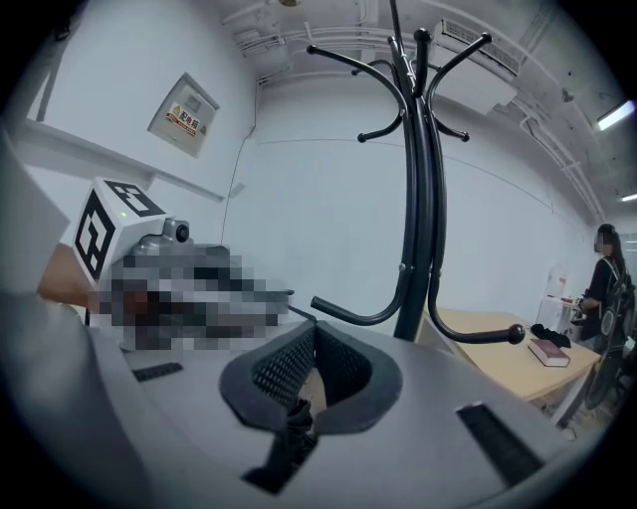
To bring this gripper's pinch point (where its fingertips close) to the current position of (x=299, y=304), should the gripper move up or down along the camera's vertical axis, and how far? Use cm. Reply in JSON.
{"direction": "down", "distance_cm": 41.6}

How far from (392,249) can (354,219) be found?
0.383 m

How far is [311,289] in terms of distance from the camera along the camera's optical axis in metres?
1.203

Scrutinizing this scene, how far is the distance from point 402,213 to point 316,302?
48.00 inches

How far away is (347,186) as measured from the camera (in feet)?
3.872

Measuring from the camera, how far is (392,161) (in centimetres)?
112.5

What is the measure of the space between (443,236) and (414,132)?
6.10 inches

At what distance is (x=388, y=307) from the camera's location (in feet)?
0.570

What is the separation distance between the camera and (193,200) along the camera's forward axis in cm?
96.3

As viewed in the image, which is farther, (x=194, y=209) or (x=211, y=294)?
(x=194, y=209)

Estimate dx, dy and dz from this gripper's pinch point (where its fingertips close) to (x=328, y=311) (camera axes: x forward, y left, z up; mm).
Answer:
(54, -19, -17)

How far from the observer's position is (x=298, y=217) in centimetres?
123.0

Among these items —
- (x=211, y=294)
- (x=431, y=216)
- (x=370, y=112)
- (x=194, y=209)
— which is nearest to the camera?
(x=211, y=294)

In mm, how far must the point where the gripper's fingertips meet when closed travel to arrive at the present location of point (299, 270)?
1128

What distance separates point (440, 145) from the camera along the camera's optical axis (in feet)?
0.502

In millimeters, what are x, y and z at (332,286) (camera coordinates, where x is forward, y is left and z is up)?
(1179, -121, -303)

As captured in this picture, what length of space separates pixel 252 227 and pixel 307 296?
0.778 meters

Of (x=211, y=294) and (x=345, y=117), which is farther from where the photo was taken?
(x=345, y=117)

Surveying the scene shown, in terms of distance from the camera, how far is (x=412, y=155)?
167 millimetres

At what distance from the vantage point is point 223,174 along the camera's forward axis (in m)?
1.164

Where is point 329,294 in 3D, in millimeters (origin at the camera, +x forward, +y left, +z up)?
(1182, -98, -370)

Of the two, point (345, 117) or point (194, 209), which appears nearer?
point (194, 209)

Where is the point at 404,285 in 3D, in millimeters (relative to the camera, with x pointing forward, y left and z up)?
(169, -108, -46)

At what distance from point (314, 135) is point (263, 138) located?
0.543 m

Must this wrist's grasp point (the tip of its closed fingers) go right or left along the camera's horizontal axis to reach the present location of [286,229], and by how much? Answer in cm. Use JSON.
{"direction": "left", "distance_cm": 25.9}

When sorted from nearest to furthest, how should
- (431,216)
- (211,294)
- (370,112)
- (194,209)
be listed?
1. (211,294)
2. (431,216)
3. (194,209)
4. (370,112)

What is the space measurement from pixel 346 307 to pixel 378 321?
108.1cm
